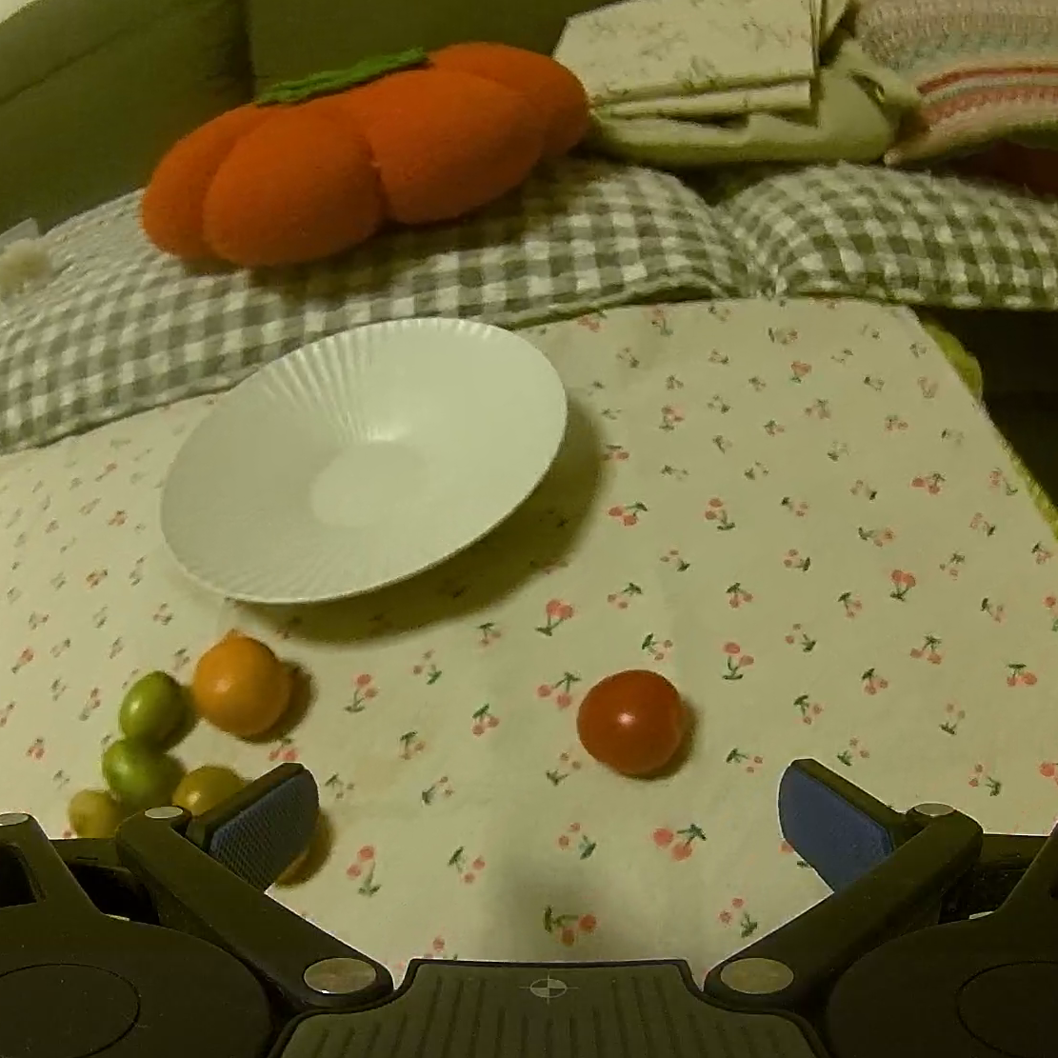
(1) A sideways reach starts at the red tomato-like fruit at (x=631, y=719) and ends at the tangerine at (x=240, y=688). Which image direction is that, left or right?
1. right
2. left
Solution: 2
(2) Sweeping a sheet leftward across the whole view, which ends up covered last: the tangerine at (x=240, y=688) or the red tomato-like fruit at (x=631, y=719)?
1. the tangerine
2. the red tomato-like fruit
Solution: 1
